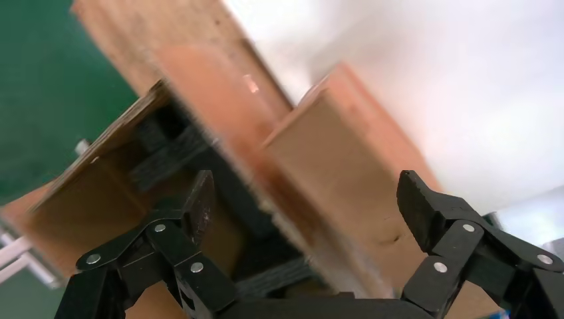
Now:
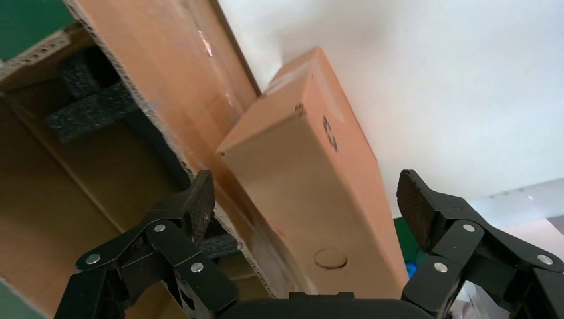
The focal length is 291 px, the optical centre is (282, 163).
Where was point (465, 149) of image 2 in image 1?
[506, 143]
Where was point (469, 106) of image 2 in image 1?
[496, 99]
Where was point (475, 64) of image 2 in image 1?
[491, 59]
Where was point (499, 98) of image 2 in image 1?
[527, 85]
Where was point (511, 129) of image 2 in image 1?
[550, 113]
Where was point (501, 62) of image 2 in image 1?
[518, 51]
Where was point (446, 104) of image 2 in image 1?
[472, 102]
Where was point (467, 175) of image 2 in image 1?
[515, 169]
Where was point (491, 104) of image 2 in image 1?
[519, 93]
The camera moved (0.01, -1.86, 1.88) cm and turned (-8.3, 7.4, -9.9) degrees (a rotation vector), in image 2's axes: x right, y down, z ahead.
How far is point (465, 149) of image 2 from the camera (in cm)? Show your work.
In image 1: (506, 143)
Lens distortion: small
Corrected for the turn = (506, 143) rotated by (8.3, -7.4, 9.9) degrees = (457, 137)
Disparity in y = 137 − 149 = -12 px
Pixels from centre = 137 − 163 = -26 px
Depth = (focal length × move down − pixels from centre × move ahead) ÷ disparity = (291 × (-1.86) − (-26) × 1.88) ÷ (-12) = (-541.26 − (-48.88)) ÷ (-12) = -492.38 ÷ (-12) = 41.0 cm
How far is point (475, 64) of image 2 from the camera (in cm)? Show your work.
In image 1: (491, 59)
Lens distortion: small
Corrected for the turn = (491, 59) rotated by (8.3, -7.4, 9.9) degrees = (465, 54)
Disparity in x = 465 − 475 = -10 px
Pixels from centre = 465 − 282 = 183 px
Depth = (focal length × move right − pixels from centre × move ahead) ÷ disparity = (291 × 0.01 − 183 × 1.88) ÷ (-10) = (2.91 − 344.04) ÷ (-10) = -341.13 ÷ (-10) = 34.1 cm
